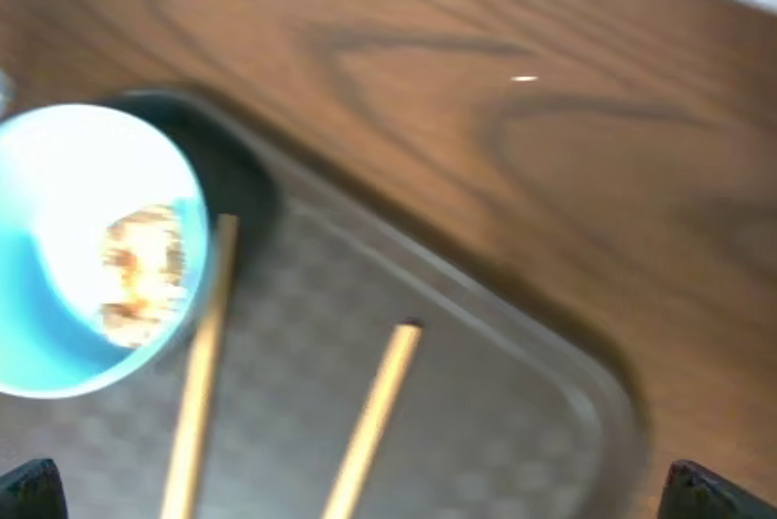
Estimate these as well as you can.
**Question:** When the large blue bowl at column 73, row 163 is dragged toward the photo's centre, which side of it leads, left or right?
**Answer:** right

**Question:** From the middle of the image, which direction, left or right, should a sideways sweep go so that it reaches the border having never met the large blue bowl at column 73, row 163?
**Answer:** right

